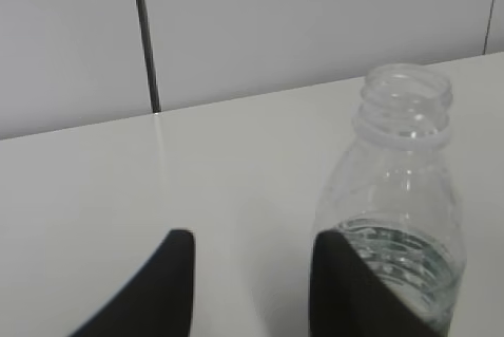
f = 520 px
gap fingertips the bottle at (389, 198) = 8.2 cm
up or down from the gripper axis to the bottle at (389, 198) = down
